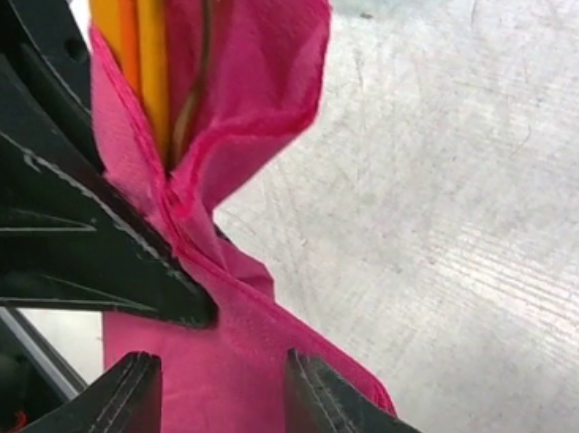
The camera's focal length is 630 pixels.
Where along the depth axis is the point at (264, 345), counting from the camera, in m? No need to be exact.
0.15 meters
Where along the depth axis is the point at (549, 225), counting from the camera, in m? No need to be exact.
0.34 meters
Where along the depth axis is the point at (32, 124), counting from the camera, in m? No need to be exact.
0.15 meters
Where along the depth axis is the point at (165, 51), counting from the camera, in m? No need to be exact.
0.13 meters
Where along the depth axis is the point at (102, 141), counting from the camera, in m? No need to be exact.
0.15 meters
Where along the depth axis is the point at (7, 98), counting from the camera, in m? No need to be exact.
0.15 meters
